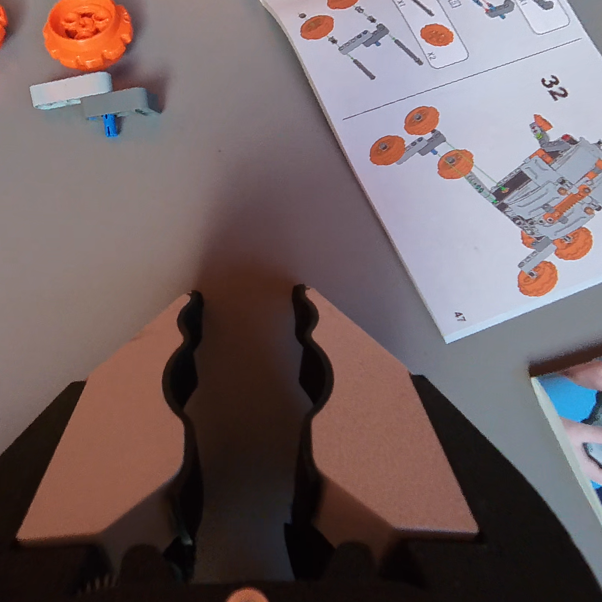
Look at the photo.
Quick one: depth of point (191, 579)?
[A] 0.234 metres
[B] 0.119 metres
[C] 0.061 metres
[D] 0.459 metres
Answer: B
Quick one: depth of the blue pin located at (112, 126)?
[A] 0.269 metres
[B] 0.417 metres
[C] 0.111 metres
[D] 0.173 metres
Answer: D
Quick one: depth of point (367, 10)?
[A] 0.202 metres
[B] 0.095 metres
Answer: A
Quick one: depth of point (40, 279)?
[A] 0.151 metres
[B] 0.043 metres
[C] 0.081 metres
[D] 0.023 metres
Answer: A
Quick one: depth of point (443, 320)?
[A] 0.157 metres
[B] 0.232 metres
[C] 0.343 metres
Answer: A
